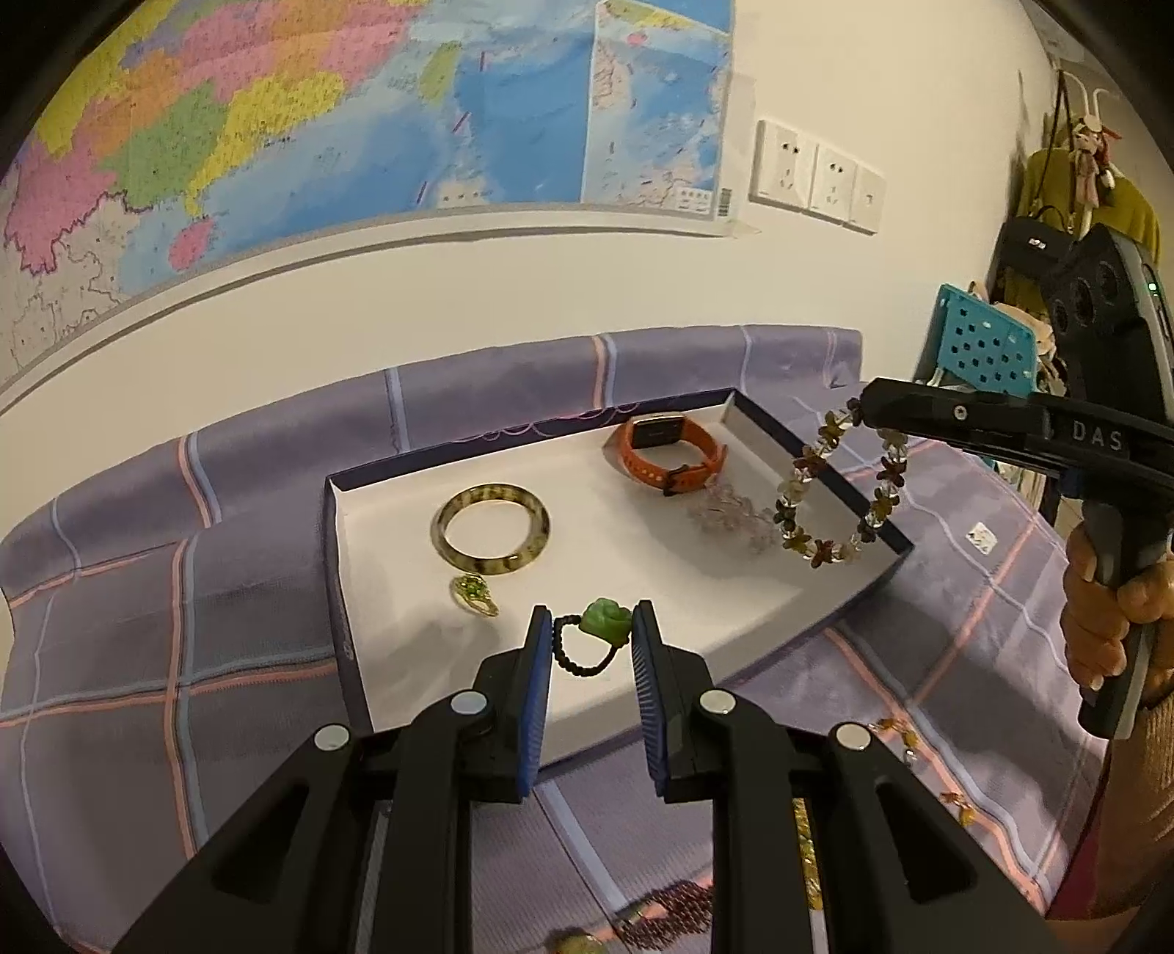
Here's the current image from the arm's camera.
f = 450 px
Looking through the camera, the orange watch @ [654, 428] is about 12.0in away.
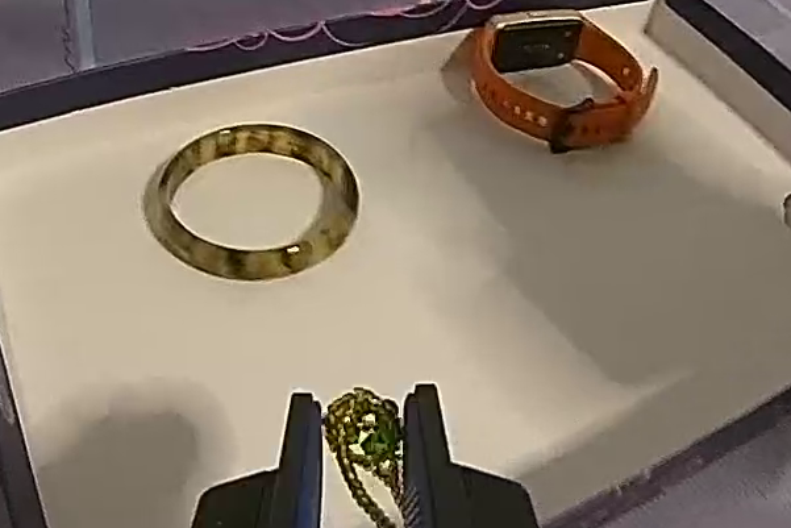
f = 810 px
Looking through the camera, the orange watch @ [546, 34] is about 12.2in away.
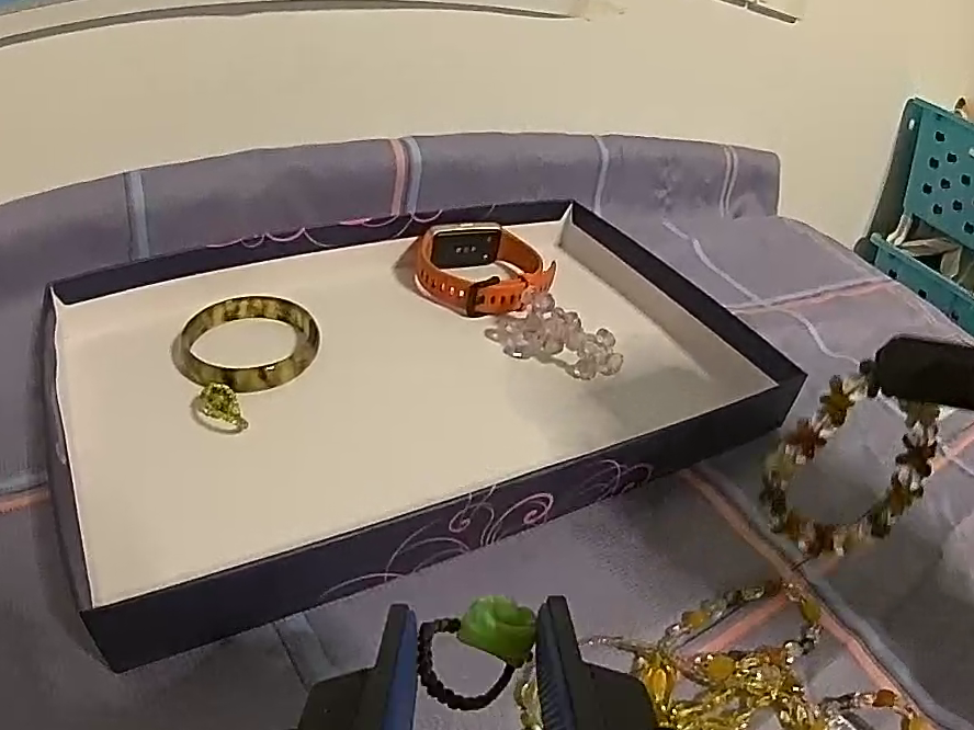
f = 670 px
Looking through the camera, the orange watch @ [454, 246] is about 13.7in away.
